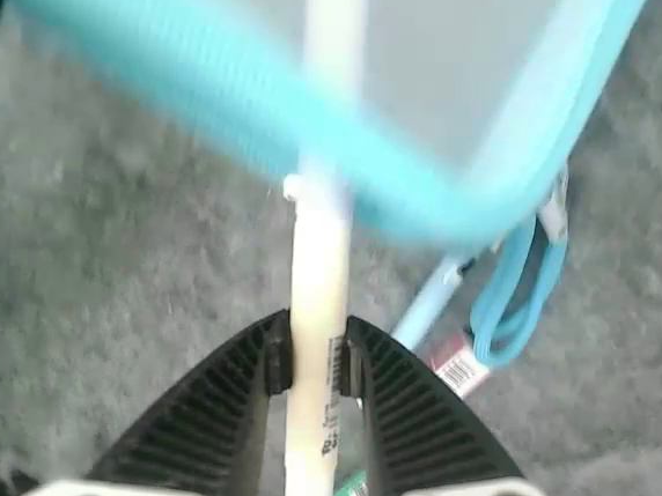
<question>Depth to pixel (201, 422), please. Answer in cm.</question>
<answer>9.4 centimetres.</answer>
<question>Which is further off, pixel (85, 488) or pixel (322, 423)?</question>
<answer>Pixel (322, 423).</answer>
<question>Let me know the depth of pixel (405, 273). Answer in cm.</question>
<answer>20.6 centimetres.</answer>
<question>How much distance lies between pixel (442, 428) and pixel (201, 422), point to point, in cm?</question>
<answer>4.3 centimetres.</answer>
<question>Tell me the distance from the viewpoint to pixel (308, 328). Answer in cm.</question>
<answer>12.0 centimetres.</answer>
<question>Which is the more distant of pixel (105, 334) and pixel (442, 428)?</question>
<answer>Pixel (105, 334).</answer>
